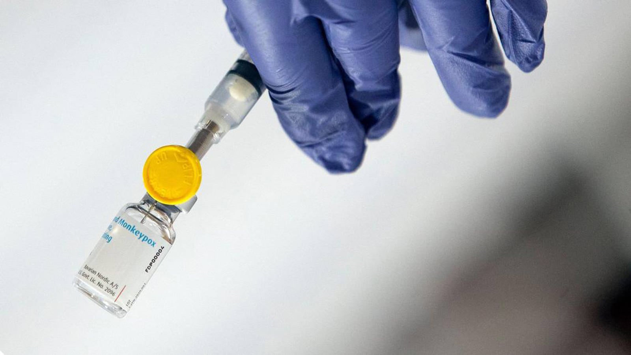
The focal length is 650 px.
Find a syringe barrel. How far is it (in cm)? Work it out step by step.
Position in the image: (228, 105)
Edges: (195, 153), (253, 63)
Size in the image = √((253 - 195)² + (153 - 63)²) = 107 px
True size ≈ 2.9 cm
Distance from the camera = focal length × true size / size in the image = 650 × 2.9 / 107 = 17.6 cm
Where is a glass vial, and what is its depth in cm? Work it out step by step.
Position in the image: (127, 255)
Edges: (95, 301), (162, 205)
Size in the image = √((162 - 95)² + (301 - 205)²) = 117 px
True size ≈ 3.1 cm
Distance from the camera = focal length × true size / size in the image = 650 × 3.1 / 117 = 17.2 cm
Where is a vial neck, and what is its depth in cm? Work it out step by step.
Position in the image: (159, 209)
Edges: (140, 200), (176, 217)
Size in the image = √((176 - 140)² + (217 - 200)²) = 40 px
True size ≈ 1.1 cm
Distance from the camera = focal length × true size / size in the image = 650 × 1.1 / 40 = 17.9 cm
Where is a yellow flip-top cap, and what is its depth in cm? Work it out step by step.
Position in the image: (172, 174)
Edges: (161, 202), (182, 146)
Size in the image = √((182 - 161)² + (202 - 146)²) = 60 px
True size ≈ 1.5 cm
Distance from the camera = focal length × true size / size in the image = 650 × 1.5 / 60 = 16.2 cm
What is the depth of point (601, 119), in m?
0.232
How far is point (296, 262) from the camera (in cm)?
21.4
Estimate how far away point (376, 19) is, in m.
0.173
